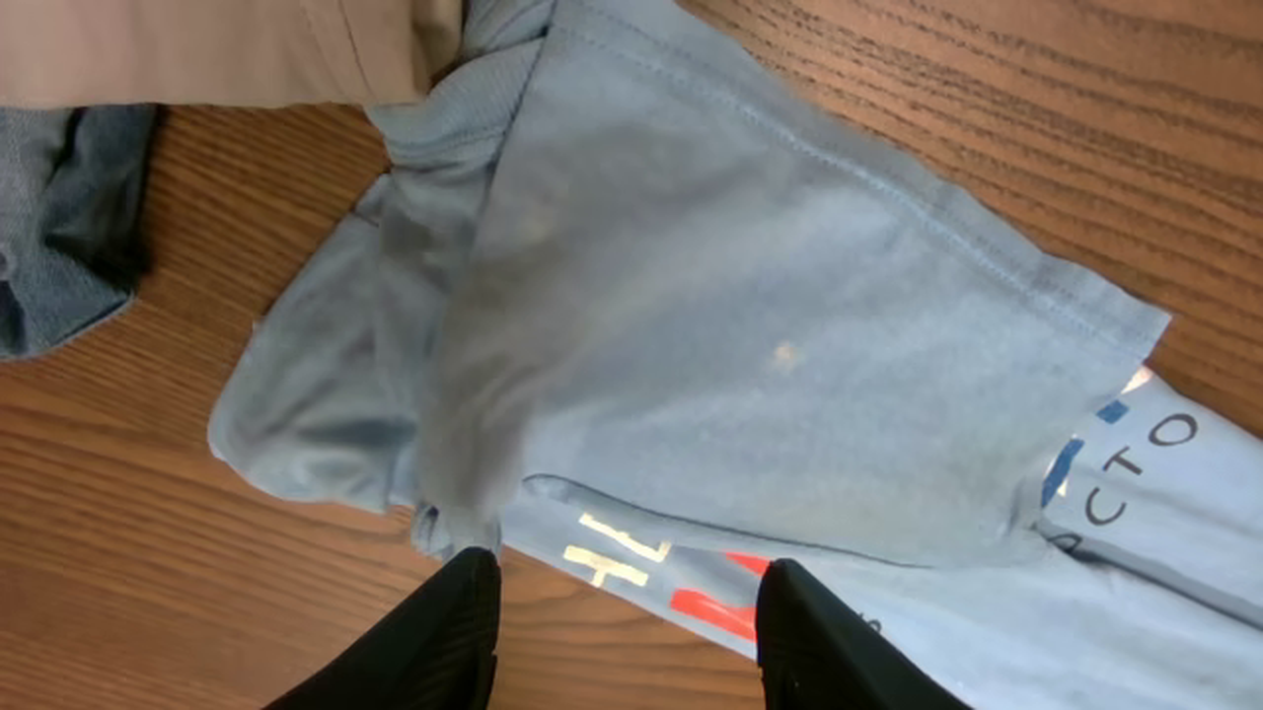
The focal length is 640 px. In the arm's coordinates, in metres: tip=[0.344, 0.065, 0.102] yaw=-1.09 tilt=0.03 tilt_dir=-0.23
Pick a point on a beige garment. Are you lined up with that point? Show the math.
Beige garment: at (233, 52)
Where the gripper would land: (623, 317)
Gap right in the image ~ -0.080 m
Gap up in the image ~ 0.072 m
Image right, in the arm's axes = (cos(yaw), sin(yaw)) = (cos(-1.09), sin(-1.09)) = (0.462, -0.887)
Image up, in the arm's axes = (-sin(yaw), cos(yaw)) = (0.887, 0.462)
Move = gap right * image right + gap up * image up = -0.080 * (0.462, -0.887) + 0.072 * (0.887, 0.462) = (0.027, 0.104) m
Target = tip + move = (0.344, 0.065) + (0.027, 0.104) = (0.371, 0.169) m
Distance to move = sqrt(0.027**2 + 0.104**2) = 0.107 m
Lined up (within 0.02 m)? 0.107 >= 0.02, so no
